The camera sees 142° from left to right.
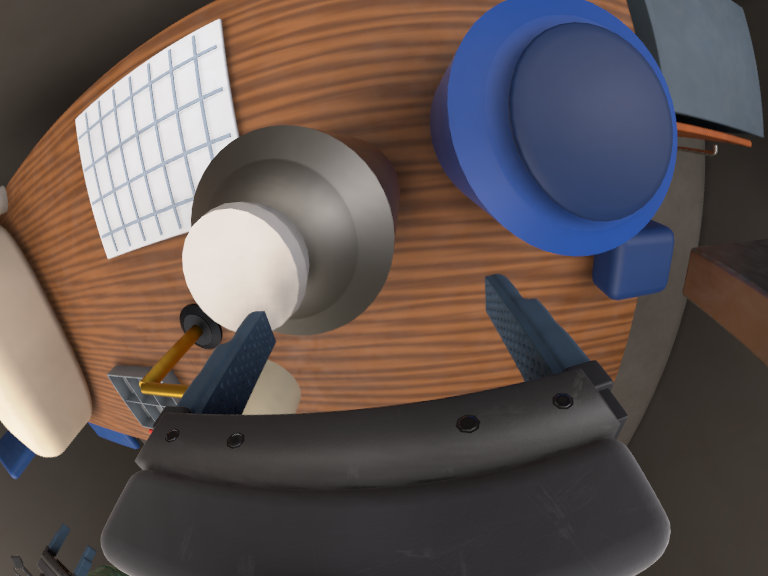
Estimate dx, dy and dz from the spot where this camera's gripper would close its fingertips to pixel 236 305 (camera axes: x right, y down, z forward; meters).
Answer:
(-0.081, -0.001, 0.015)

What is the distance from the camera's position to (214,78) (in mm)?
328

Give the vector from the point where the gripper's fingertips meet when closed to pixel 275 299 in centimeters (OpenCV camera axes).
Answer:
(-5.5, -0.5, 1.1)

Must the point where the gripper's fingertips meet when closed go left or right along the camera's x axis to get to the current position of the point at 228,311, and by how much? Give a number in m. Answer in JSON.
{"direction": "left", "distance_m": 0.088}

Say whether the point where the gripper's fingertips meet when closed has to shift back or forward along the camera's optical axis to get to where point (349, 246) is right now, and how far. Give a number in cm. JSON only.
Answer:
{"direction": "forward", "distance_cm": 3.9}

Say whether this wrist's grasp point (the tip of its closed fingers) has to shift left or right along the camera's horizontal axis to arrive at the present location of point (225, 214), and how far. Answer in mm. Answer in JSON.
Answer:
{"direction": "left", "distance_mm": 77}

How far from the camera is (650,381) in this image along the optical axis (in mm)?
1398

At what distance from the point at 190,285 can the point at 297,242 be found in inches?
2.98

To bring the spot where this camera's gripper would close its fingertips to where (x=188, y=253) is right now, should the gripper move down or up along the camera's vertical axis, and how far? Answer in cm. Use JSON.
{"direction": "up", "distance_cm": 3.1}

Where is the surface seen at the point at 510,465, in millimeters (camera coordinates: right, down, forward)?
(23, 32, 46)

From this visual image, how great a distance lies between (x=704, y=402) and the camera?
0.948 m

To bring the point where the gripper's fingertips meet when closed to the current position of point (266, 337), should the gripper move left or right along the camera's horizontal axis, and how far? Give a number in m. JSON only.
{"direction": "left", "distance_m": 0.055}

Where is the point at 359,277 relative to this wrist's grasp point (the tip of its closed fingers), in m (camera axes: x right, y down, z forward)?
(-0.011, -0.019, 0.055)

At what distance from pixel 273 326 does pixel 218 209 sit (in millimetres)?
73

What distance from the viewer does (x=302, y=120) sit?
0.366m

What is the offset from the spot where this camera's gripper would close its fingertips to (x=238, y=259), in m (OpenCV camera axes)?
(-0.073, -0.027, 0.002)

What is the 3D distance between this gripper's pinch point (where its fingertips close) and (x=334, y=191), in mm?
79

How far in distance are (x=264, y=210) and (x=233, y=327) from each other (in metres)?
0.075

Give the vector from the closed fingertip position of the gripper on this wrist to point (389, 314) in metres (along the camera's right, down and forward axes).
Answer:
(0.013, 0.030, 0.331)

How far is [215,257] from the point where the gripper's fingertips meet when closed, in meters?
0.093
